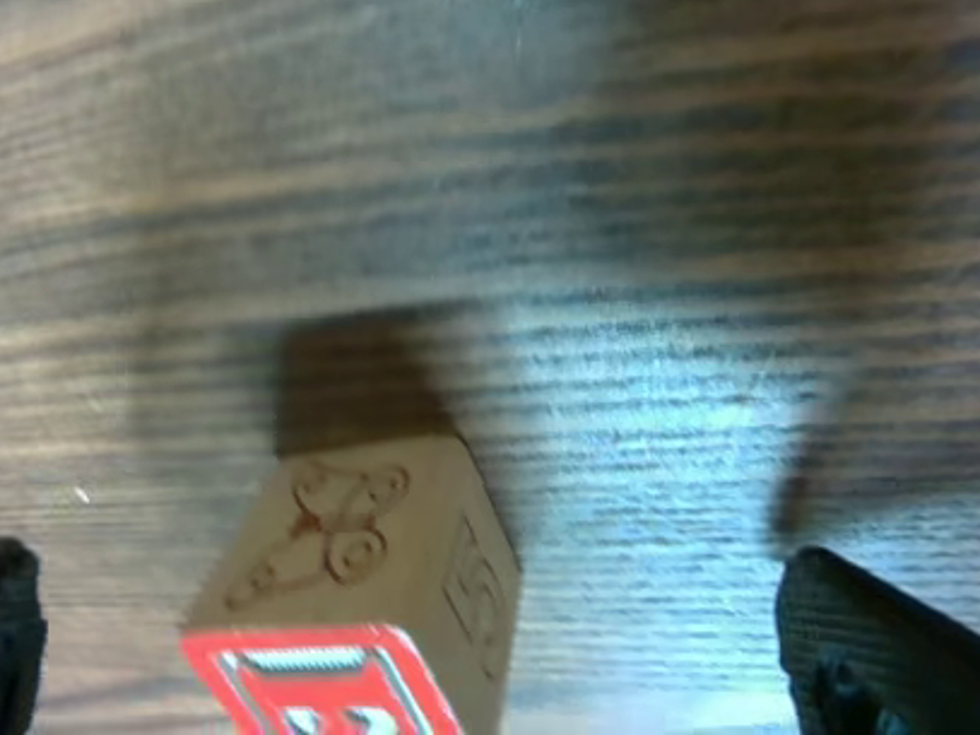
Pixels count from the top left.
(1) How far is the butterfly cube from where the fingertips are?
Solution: ~14 millimeters
